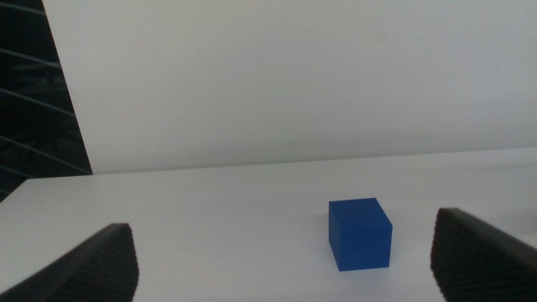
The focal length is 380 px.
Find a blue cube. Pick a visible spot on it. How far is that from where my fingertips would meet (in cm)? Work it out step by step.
Where the fingertips would meet: at (284, 244), depth ~ 11.9 cm
Blue cube: at (361, 226), depth ~ 35.5 cm
Forward = object depth - fingertip depth = 35.5 - 11.9 = 23.6 cm
Right of the fingertips ~ 7.9 cm
Down from the fingertips ~ 4.1 cm
Straight-line distance = sqrt(forward**2 + right**2 + down**2) = sqrt(23.6**2 + 7.9**2 + 4.1**2) = 25.2 cm
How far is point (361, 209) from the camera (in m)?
0.38
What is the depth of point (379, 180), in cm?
53.3
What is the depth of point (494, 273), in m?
0.09
